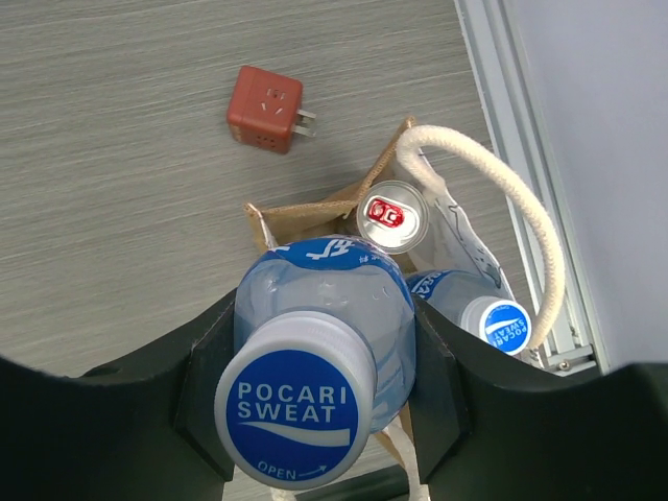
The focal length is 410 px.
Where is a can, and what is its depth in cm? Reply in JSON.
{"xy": [392, 213], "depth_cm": 28.4}
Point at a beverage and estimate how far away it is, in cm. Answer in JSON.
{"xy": [470, 300], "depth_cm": 23.5}
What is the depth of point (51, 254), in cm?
38.0
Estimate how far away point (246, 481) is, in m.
0.38
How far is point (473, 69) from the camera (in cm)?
44.6
